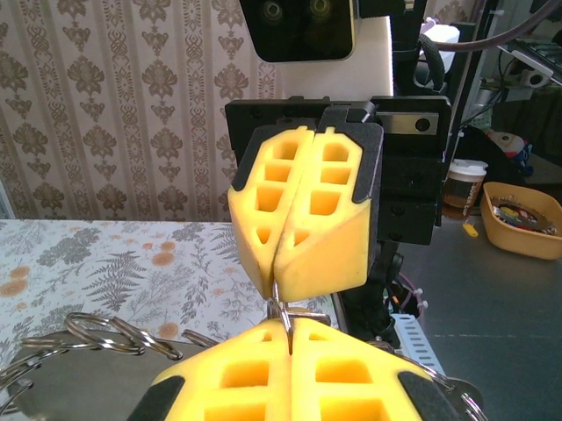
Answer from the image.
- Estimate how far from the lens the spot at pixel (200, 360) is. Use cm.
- Approximately 7.0 cm.
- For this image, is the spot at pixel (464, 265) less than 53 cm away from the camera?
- nope
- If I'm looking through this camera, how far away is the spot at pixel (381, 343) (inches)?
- Roughly 19.9 in from the viewpoint.
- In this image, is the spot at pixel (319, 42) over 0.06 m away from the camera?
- yep
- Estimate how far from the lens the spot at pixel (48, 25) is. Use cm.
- It's roughly 61.8 cm from the lens.
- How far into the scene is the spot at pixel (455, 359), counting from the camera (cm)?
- Looks like 49.6 cm.
